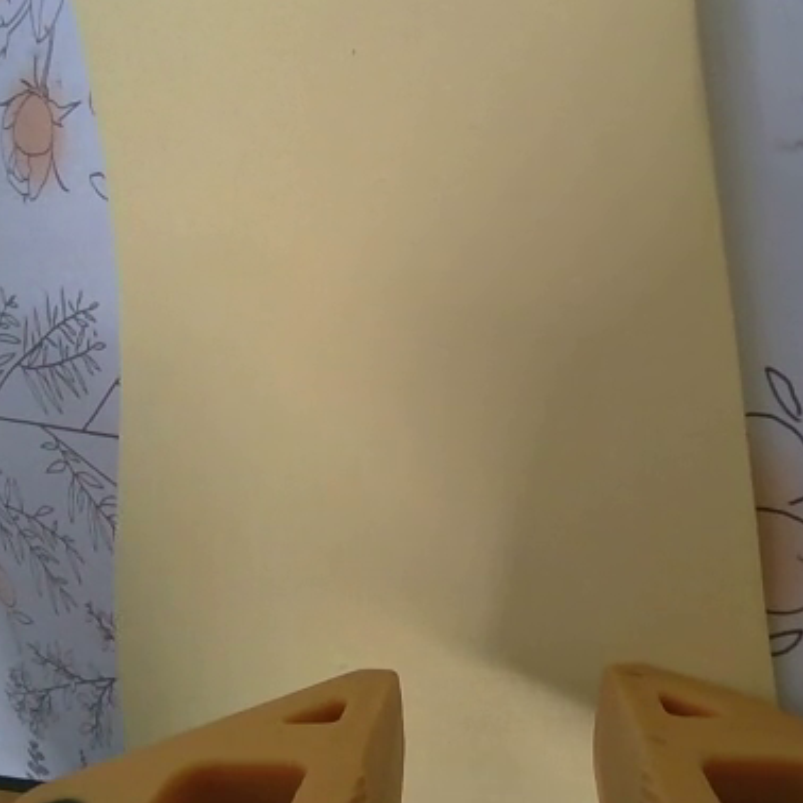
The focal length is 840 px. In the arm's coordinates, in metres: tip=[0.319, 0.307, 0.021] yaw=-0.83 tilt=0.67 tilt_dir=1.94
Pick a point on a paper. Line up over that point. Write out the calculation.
Paper: pixel (434, 415)
Going straight down, the gripper lands at: (536, 684)
Error right in the image ≈ -0.014 m
Error up in the image ≈ 0.031 m
Image right, in the arm's axes = (cos(yaw), sin(yaw)) = (cos(-0.83), sin(-0.83)) = (0.675, -0.738)
Image up, in the arm's axes = (-sin(yaw), cos(yaw)) = (0.738, 0.675)
Move = error right · image right + error up · image up = -0.014 · (0.675, -0.738) + 0.031 · (0.738, 0.675) = (0.013, 0.031) m
Goal = tip + move = (0.319, 0.307) + (0.013, 0.031) = (0.332, 0.338) m
Distance to move = √(0.013² + 0.031²) = 0.034 m
Already lined up (within 0.02 m)? 0.034 ≥ 0.02, so no
